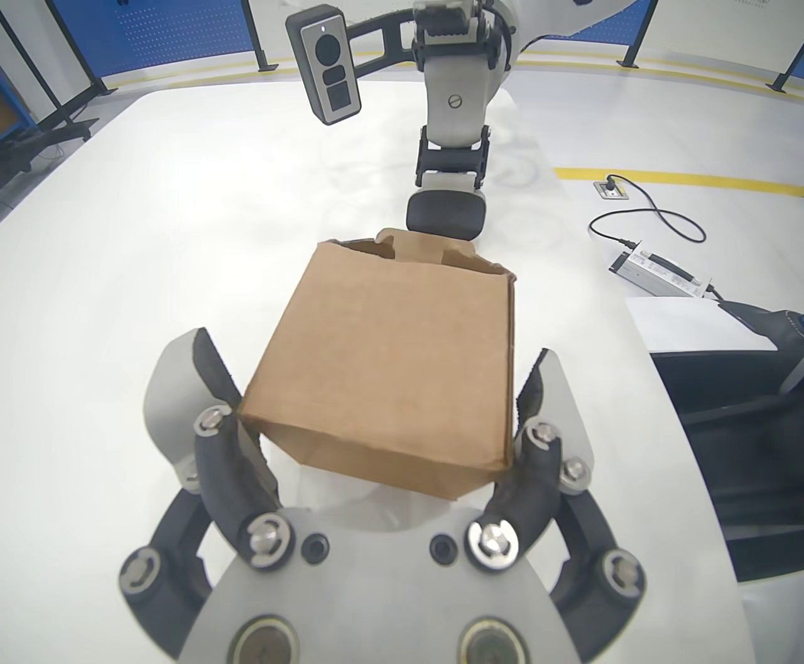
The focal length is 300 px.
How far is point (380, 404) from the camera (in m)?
0.092
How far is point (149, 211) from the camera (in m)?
0.280
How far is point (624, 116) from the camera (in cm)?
166.1
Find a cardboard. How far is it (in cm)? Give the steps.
Pixel: (384, 374)
Endpoints: (277, 327), (511, 383)
Size in the image = √((511 - 277)² + (383 - 327)²) = 241 px
Actual size ≈ 8.1 cm
Depth = focal length × actual size / size in the image = 300 × 8.1 / 241 = 10.1 cm
